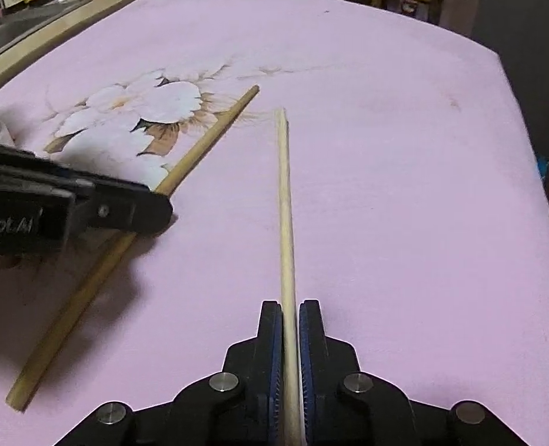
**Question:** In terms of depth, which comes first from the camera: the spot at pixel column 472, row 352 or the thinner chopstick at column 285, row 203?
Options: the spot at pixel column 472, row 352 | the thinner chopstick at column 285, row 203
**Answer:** the spot at pixel column 472, row 352

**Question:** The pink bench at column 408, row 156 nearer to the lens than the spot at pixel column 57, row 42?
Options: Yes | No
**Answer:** Yes

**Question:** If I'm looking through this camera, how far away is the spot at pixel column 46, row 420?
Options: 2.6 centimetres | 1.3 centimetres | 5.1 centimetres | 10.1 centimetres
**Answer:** 10.1 centimetres

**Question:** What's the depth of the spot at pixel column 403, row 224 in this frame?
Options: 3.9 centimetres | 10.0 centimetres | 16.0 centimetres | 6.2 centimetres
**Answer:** 16.0 centimetres

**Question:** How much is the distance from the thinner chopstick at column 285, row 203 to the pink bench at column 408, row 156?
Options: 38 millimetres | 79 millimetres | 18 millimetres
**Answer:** 79 millimetres

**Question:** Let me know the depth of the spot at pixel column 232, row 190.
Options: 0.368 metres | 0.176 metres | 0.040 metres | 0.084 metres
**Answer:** 0.176 metres

